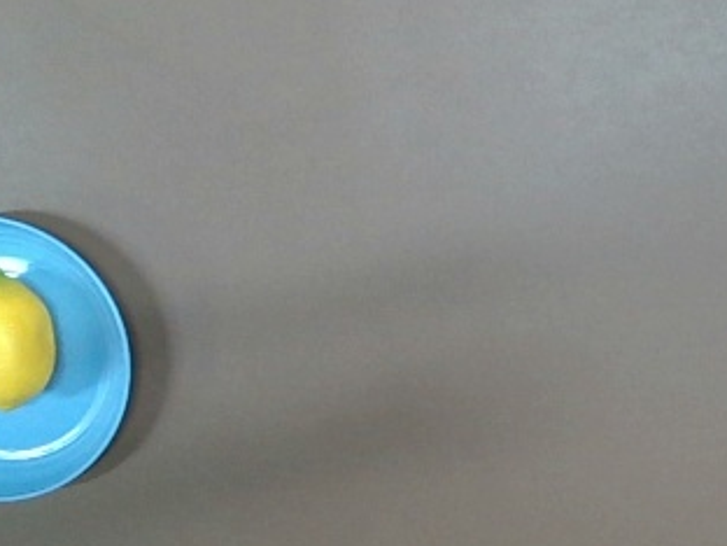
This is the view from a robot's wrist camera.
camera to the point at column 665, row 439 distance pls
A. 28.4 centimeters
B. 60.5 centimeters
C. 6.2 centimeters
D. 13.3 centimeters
B
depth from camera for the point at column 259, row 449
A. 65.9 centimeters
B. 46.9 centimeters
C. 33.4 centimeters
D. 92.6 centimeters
A
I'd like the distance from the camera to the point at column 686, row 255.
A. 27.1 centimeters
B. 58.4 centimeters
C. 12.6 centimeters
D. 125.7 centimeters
B
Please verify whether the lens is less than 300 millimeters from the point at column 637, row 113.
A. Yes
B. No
B
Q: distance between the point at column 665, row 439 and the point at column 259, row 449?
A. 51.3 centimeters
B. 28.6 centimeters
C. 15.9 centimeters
B
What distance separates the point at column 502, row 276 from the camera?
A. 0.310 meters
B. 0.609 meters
B
